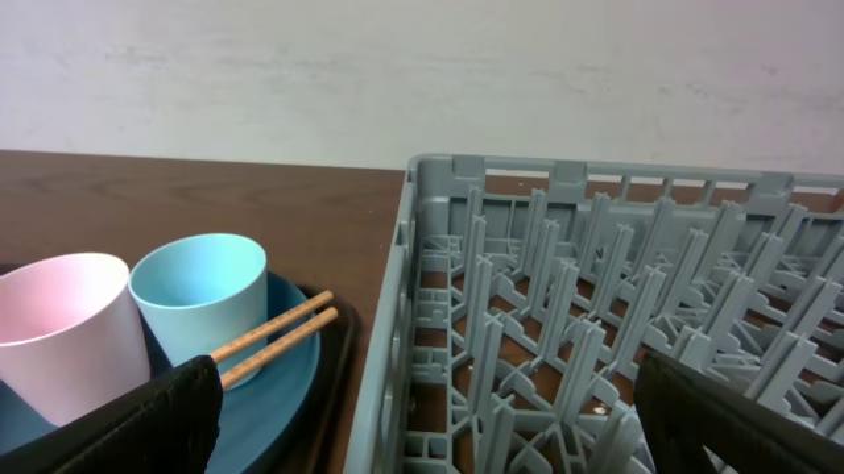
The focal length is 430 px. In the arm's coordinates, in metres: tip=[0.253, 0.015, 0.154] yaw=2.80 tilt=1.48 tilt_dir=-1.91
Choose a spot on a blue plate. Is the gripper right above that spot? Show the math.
Blue plate: at (261, 403)
Going straight down, the gripper lands: below the picture
Offset right in the picture ≈ -0.099 m
Offset up in the picture ≈ 0.118 m
Picture right, in the arm's axes = (cos(yaw), sin(yaw)) = (cos(2.80), sin(2.80)) = (-0.942, 0.335)
Picture up, in the arm's axes = (-sin(yaw), cos(yaw)) = (-0.335, -0.942)
Move = offset right · picture right + offset up · picture up = -0.099 · (-0.942, 0.335) + 0.118 · (-0.335, -0.942) = (0.054, -0.144) m
Target = tip + move = (0.253, 0.015) + (0.054, -0.144) = (0.307, -0.129) m
Distance to move = √(0.054² + (-0.144)²) = 0.154 m
Lined up (within 0.02 m)? 0.154 ≥ 0.02, so no
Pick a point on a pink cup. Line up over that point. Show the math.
Pink cup: at (74, 362)
Going straight down, the gripper lands: below the picture
Offset right in the picture ≈ -0.176 m
Offset up in the picture ≈ 0.090 m
Picture right, in the arm's axes = (cos(yaw), sin(yaw)) = (cos(2.80), sin(2.80)) = (-0.942, 0.335)
Picture up, in the arm's axes = (-sin(yaw), cos(yaw)) = (-0.335, -0.942)
Move = offset right · picture right + offset up · picture up = -0.176 · (-0.942, 0.335) + 0.090 · (-0.335, -0.942) = (0.136, -0.144) m
Target = tip + move = (0.253, 0.015) + (0.136, -0.144) = (0.389, -0.129) m
Distance to move = √(0.136² + (-0.144)²) = 0.198 m
Lined up already (within 0.02 m)? 0.198 ≥ 0.02, so no
